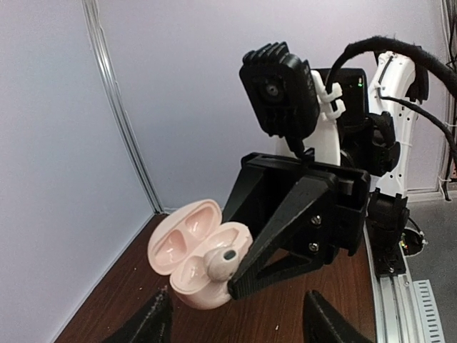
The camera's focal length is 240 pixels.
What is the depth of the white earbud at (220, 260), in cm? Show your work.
Real span: about 1.5 cm
Endpoints: (219, 248), (224, 281)
Apparent span = sqrt((224 - 219)^2 + (281 - 248)^2) = 33 px
Distance = focal length * real span / apparent span = 240 * 1.5 / 33 = 10.9 cm
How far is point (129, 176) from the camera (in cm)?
81.2
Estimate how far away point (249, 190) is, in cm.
15.2
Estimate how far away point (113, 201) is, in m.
0.729
